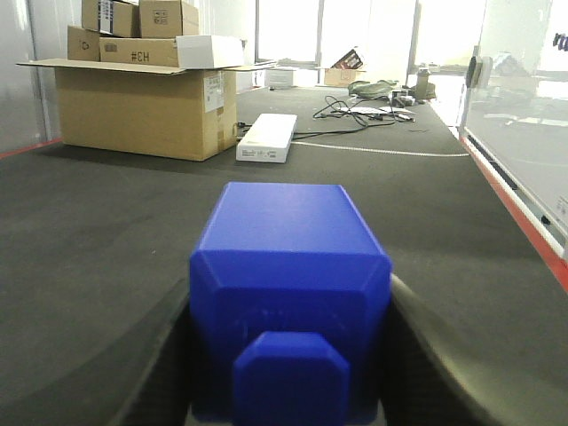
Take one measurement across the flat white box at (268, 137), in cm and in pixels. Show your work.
True span ≈ 14.7 cm
Edge pixels: (242, 136), (291, 139)
Span in the image = √((291 - 242)² + (139 - 136)²) = 49 px
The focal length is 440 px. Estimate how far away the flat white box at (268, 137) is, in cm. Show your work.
Distance = focal length · true span / span in the image = 440 · 14.7 / 49 = 132.0 cm
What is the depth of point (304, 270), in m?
0.094
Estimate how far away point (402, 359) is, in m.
0.093
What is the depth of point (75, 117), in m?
1.258
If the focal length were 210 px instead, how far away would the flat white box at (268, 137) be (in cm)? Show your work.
Distance = focal length · true span / span in the image = 210 · 14.7 / 49 = 63.0 cm
